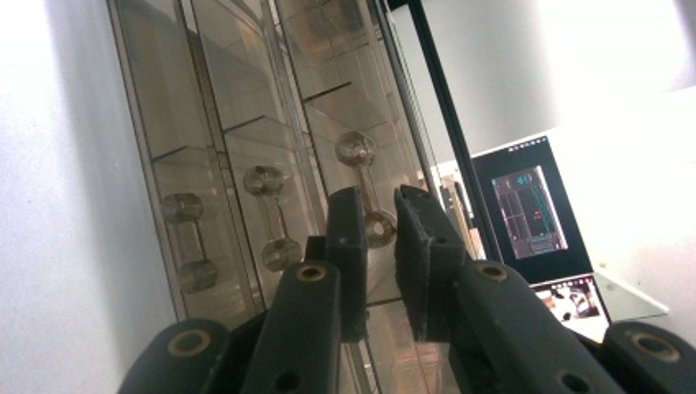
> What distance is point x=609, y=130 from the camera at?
approx. 158.1 cm
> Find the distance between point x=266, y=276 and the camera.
approx. 10.0 cm
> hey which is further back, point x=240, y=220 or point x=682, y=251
point x=682, y=251
